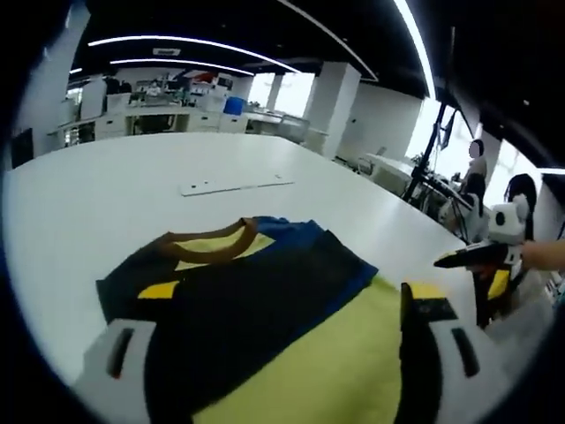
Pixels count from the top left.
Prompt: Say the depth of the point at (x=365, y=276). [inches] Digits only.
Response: 9.0

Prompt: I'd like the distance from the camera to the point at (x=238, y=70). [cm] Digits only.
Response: 543.7

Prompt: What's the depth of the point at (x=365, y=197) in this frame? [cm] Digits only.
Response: 55.2

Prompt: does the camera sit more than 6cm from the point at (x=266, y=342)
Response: yes

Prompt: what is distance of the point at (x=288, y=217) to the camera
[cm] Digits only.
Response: 33.5

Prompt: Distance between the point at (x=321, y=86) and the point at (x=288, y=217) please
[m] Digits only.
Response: 4.696

